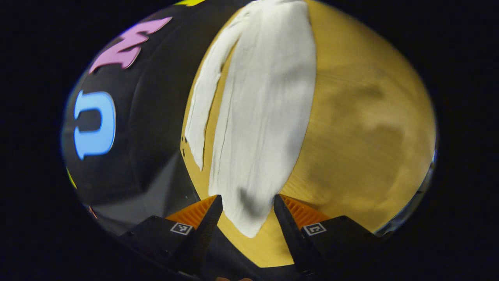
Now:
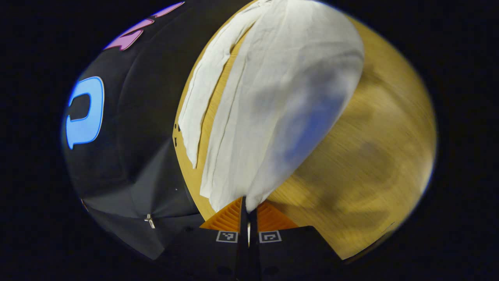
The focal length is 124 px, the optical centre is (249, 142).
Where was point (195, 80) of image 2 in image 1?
[196, 96]
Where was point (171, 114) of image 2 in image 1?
[178, 128]
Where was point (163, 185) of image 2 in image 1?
[174, 193]
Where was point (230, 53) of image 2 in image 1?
[220, 71]
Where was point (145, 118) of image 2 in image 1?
[154, 131]
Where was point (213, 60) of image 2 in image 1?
[208, 78]
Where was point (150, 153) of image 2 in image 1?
[160, 164]
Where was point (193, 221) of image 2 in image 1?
hidden
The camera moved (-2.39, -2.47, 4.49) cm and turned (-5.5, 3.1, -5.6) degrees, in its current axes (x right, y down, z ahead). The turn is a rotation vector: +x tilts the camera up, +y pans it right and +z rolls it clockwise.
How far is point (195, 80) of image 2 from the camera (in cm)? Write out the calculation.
Same point in image 1: (196, 96)
Lens distortion: too large to triangulate
Depth by eye ≈ 27.8 cm
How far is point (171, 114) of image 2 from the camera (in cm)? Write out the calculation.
Same point in image 1: (178, 128)
Lens distortion: too large to triangulate
Depth by eye ≈ 45.3 cm
